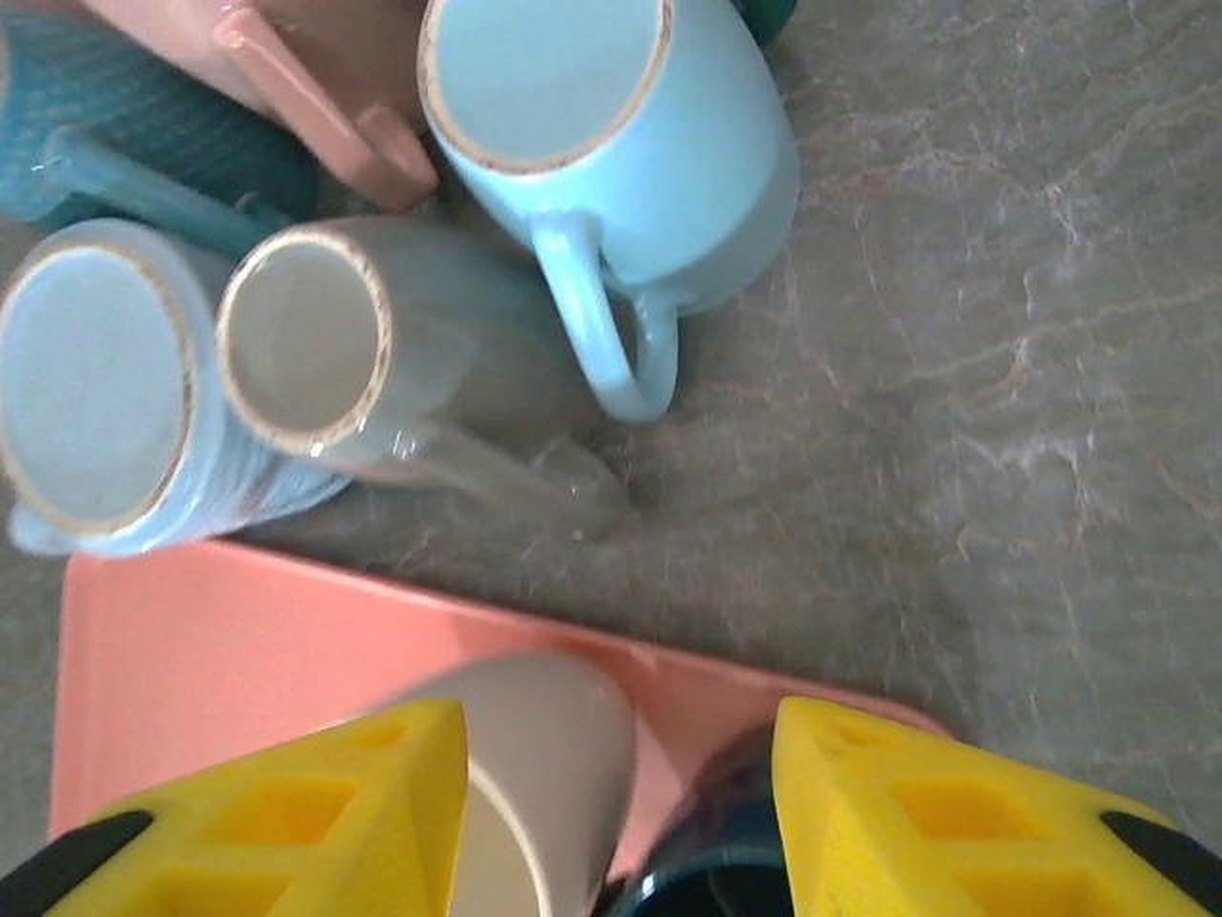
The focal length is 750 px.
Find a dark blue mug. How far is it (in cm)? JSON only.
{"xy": [728, 860], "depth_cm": 15.9}
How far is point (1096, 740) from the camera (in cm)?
21.2
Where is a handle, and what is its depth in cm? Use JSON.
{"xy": [638, 396], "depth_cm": 20.6}
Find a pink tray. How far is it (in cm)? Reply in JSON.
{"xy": [205, 654], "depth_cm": 31.7}
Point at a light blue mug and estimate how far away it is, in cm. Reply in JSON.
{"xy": [617, 132], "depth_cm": 14.5}
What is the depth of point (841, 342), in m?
0.232
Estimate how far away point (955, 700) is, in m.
0.225
